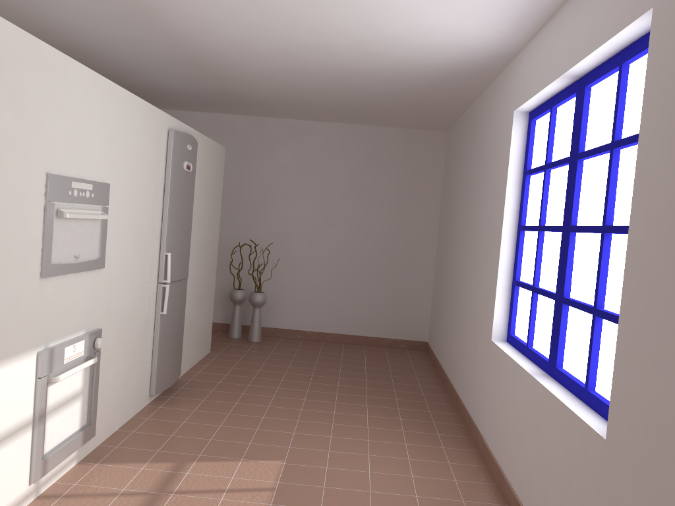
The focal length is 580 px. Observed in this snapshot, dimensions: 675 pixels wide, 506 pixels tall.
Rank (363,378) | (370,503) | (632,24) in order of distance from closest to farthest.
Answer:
1. (632,24)
2. (370,503)
3. (363,378)

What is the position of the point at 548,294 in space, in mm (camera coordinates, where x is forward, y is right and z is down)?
(2968, 1069, 213)

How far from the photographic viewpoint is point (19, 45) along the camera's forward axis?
2240 mm

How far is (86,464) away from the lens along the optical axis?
9.96 ft

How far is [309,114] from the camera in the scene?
20.6 ft

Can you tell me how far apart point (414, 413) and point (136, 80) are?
3762 mm

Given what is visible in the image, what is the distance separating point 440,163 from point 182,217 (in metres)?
3.36

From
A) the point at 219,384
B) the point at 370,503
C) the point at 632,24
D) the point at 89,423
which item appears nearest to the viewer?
the point at 632,24

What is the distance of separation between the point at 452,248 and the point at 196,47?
287 cm

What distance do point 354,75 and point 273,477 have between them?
9.64ft

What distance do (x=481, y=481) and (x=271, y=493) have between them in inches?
46.6

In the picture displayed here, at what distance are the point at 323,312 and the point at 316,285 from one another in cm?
32

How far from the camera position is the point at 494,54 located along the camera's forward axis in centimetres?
366

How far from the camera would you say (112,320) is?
3.33m

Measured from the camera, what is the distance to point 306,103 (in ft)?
18.7

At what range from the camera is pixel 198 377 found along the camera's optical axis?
190 inches

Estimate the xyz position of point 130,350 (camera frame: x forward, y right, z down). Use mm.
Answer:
(3642, -1292, 610)

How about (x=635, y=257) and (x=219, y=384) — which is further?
(x=219, y=384)

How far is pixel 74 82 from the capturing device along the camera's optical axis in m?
2.68

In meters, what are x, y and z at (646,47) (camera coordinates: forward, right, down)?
(2.13, 1.12, -0.75)

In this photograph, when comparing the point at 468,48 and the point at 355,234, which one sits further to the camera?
the point at 355,234

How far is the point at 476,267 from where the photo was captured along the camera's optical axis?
14.2ft

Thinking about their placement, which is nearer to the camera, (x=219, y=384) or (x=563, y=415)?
(x=563, y=415)
